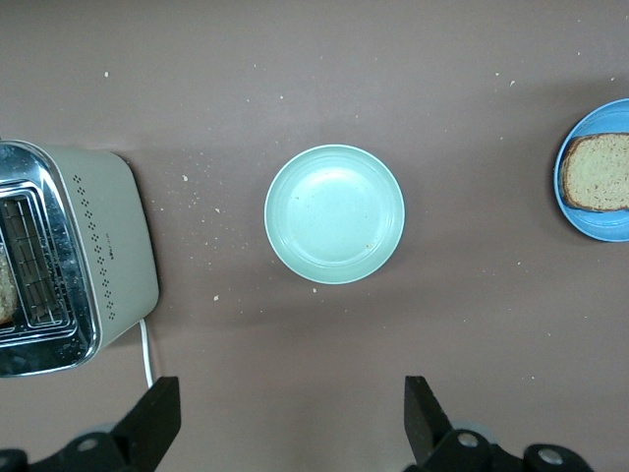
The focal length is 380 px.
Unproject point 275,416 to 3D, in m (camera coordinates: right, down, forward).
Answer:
(-0.068, 0.287, 0.617)

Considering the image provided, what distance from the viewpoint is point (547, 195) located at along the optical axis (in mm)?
557

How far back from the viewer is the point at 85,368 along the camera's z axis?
60.4 centimetres

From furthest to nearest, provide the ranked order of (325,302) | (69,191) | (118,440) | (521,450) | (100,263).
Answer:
1. (521,450)
2. (325,302)
3. (100,263)
4. (69,191)
5. (118,440)

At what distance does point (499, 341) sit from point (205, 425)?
1.612 feet

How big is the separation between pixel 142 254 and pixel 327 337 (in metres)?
0.30

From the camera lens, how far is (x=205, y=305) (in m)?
0.59

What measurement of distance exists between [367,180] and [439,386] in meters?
0.35

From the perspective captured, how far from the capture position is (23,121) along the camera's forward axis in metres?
0.54

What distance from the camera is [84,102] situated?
0.54m

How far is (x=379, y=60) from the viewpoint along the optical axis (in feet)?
1.73

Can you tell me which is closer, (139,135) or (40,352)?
(40,352)

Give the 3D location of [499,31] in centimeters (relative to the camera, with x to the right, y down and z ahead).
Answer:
(25.1, -28.7, 52.1)

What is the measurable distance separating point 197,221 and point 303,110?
22.4 cm

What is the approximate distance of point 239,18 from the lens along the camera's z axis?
519 millimetres

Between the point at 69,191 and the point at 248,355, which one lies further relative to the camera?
the point at 248,355

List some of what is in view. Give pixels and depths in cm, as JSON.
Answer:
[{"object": "pale mint-green round plate", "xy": [334, 213], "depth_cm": 55.8}]

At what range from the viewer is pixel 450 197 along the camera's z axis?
1.831 feet
